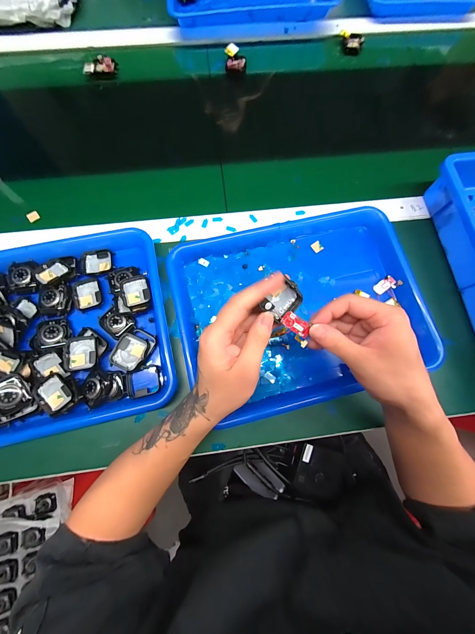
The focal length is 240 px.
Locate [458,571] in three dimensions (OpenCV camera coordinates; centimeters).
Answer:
(19.2, 22.2, 20.8)

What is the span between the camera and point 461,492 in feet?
0.81

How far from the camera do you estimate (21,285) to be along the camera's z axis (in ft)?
1.06

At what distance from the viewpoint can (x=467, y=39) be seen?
0.51 m

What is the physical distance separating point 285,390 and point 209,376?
5.81 inches

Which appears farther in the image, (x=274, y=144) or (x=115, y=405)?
(x=274, y=144)

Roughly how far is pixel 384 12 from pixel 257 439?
2.885ft

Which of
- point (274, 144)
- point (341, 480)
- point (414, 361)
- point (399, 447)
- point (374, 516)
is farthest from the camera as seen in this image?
point (274, 144)

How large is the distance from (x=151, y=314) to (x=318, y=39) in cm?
65.5

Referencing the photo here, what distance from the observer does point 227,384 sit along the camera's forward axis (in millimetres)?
212

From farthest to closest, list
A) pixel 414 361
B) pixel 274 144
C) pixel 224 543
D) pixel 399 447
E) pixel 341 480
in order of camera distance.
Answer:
pixel 274 144
pixel 341 480
pixel 224 543
pixel 399 447
pixel 414 361

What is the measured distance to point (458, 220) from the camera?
33.5cm

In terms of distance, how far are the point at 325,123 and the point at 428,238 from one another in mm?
1325

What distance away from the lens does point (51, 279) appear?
325 mm

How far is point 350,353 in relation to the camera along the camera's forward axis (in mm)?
219

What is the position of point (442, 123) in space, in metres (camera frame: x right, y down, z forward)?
(0.802, -0.753, 0.933)

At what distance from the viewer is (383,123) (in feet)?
3.77

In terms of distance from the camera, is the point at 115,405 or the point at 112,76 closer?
the point at 115,405

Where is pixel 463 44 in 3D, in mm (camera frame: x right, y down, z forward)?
(489, -589, 518)

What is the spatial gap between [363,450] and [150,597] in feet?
1.44

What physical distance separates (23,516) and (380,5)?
132.3cm

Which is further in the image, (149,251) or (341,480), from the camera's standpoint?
(341,480)

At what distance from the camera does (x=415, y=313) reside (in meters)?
0.33
